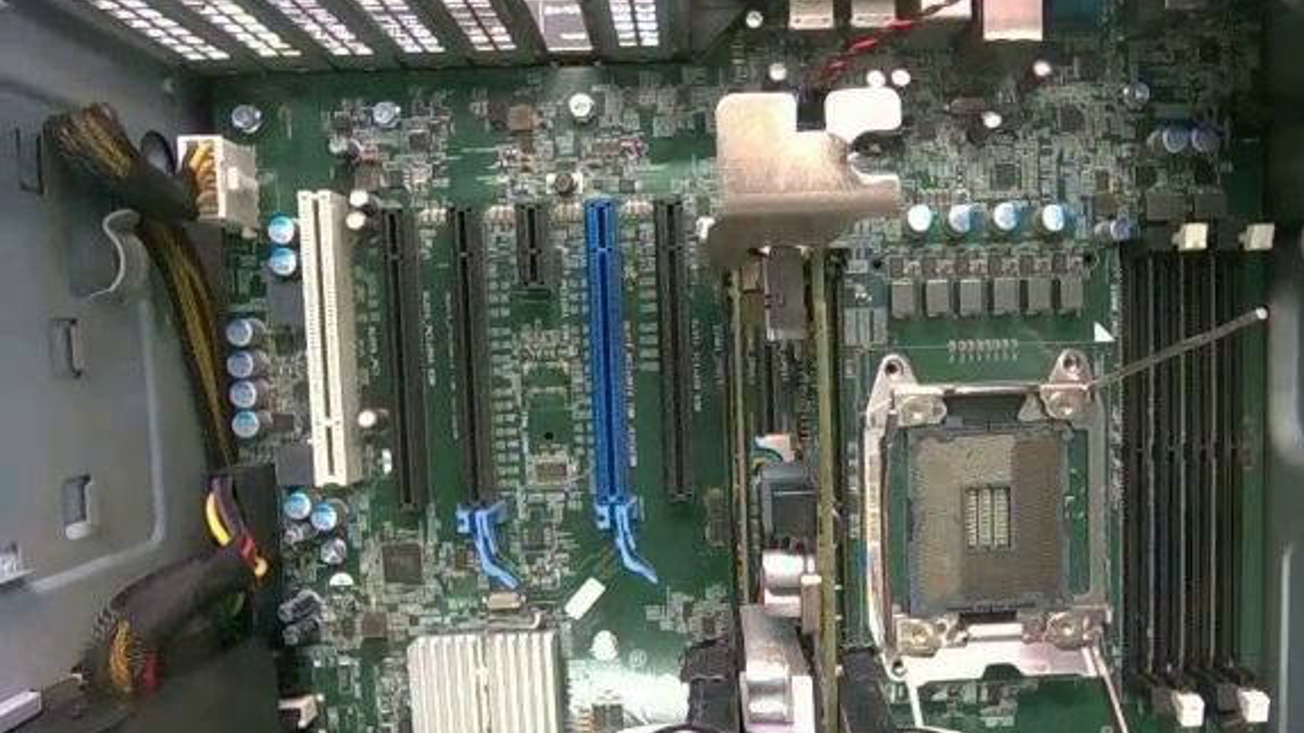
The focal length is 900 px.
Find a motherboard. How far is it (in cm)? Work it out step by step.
Position in the image: (538, 426)
Edge pixels: (236, 419), (1262, 387)
Size in pixels = sqrt((1262 - 236)^2 + (419 - 387)^2) = 1026 px
Real size ≈ 31.6 cm
Depth = focal length * real size / size in pixels = 900 * 31.6 / 1026 = 27.7 cm
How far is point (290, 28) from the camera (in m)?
0.232
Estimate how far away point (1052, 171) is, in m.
0.276
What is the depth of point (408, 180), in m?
0.270
